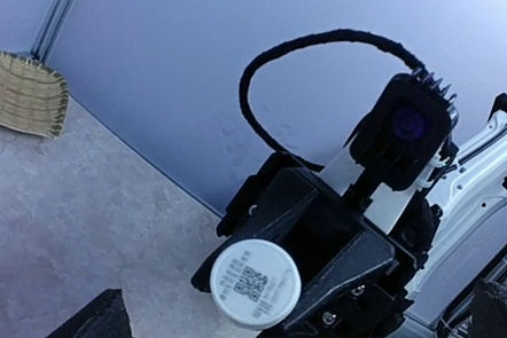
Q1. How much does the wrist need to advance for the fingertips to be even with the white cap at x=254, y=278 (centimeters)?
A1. Roughly 1.3 cm

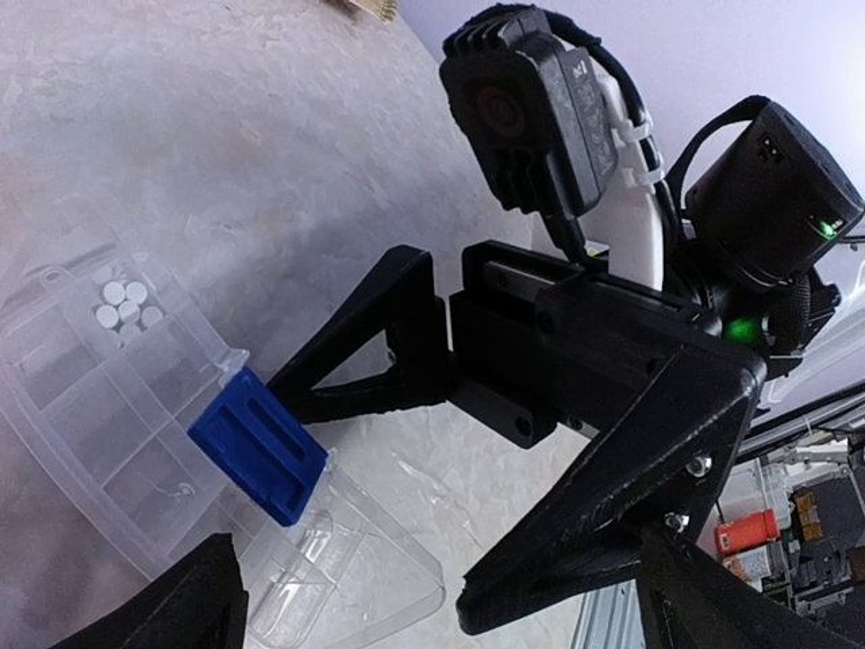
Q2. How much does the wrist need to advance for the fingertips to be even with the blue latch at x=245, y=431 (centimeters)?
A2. Roughly 2.8 cm

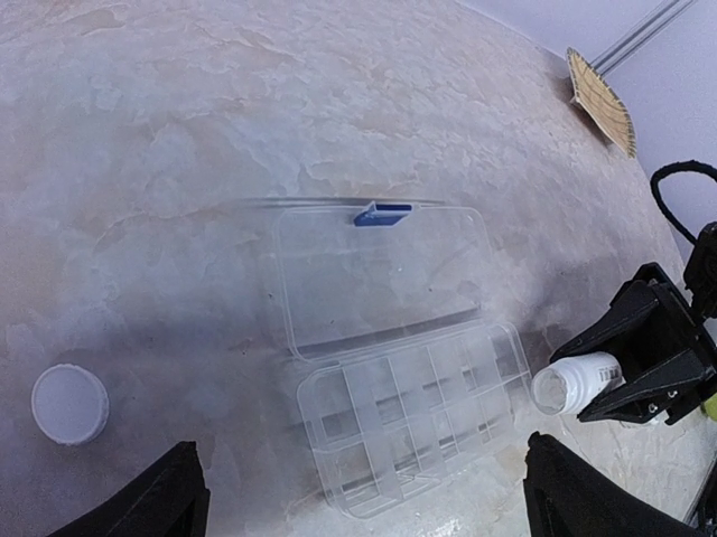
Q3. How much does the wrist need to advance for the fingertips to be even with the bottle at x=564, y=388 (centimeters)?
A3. Roughly 7.0 cm

